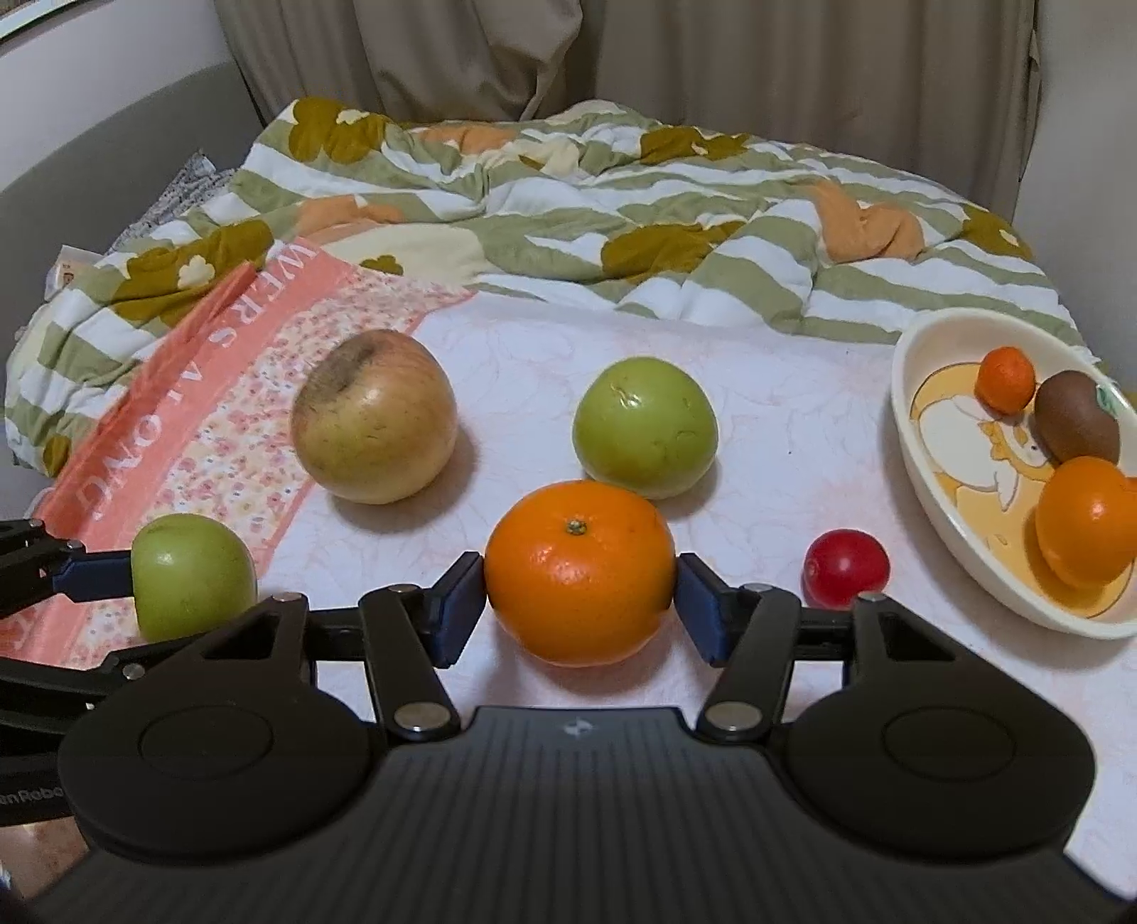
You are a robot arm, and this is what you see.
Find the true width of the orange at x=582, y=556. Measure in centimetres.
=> The orange at x=582, y=556 measures 4.8 centimetres across.
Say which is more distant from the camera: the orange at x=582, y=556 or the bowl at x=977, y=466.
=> Depth comparison of the orange at x=582, y=556 and the bowl at x=977, y=466: the farther is the bowl.
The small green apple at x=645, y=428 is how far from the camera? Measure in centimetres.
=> Relative to the camera, the small green apple at x=645, y=428 sits at a depth of 18.6 centimetres.
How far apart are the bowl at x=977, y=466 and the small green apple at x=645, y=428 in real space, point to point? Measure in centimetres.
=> The estimated distance from the small green apple at x=645, y=428 to the bowl at x=977, y=466 is 17.0 centimetres.
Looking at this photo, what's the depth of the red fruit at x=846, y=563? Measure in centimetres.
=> From the lens, the red fruit at x=846, y=563 is about 16.5 centimetres away.
